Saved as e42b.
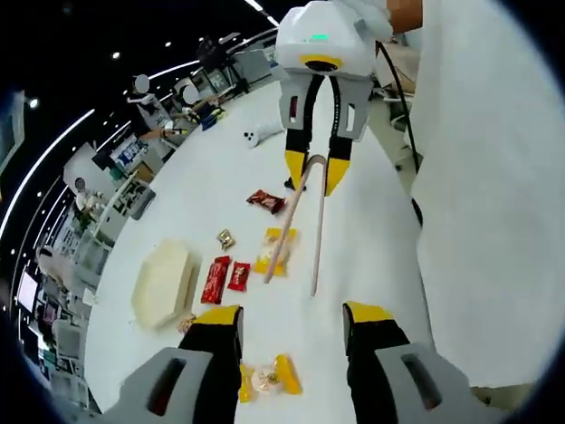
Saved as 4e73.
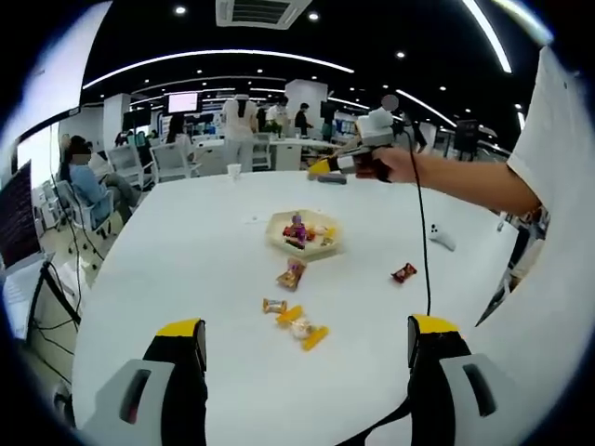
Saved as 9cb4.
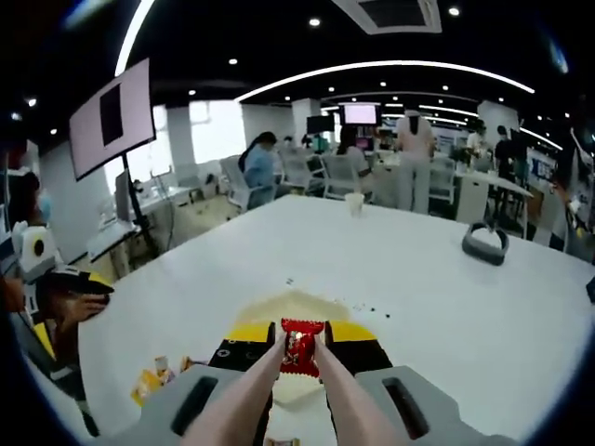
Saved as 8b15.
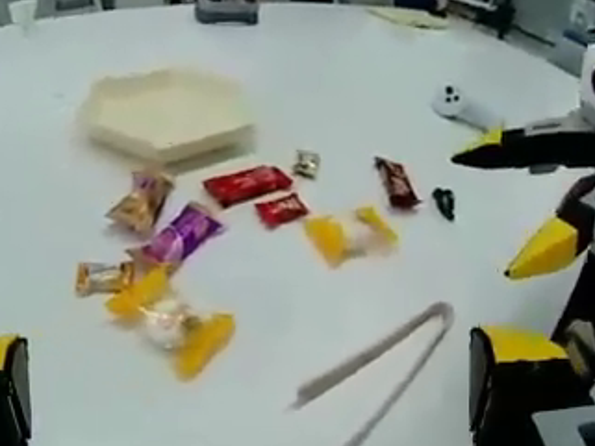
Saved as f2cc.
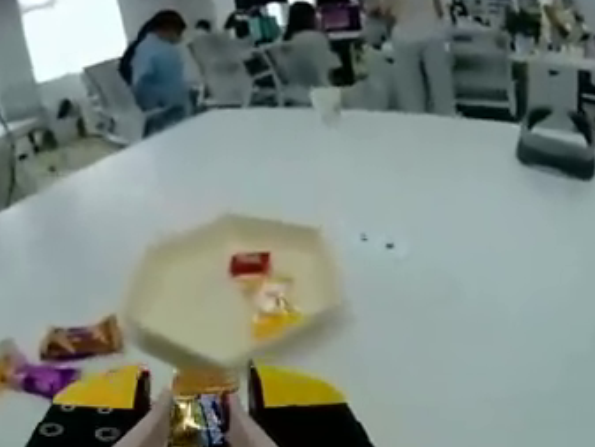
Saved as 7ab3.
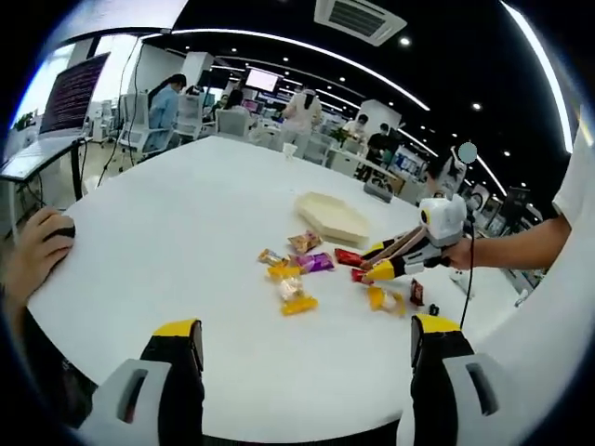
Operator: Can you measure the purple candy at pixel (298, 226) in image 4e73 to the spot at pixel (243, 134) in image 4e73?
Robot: Around 77.3 inches.
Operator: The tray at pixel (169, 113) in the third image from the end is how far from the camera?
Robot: It's about 18.2 inches away.
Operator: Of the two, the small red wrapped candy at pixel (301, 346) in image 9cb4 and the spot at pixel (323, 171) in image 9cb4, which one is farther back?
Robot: Farther: the spot at pixel (323, 171) in image 9cb4
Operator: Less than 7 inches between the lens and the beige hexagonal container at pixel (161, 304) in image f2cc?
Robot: nope
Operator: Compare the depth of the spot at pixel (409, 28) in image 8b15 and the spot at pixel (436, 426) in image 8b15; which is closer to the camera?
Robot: Should be the spot at pixel (436, 426) in image 8b15.
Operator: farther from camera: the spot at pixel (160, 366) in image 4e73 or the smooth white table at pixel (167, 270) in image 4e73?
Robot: Probably the smooth white table at pixel (167, 270) in image 4e73.
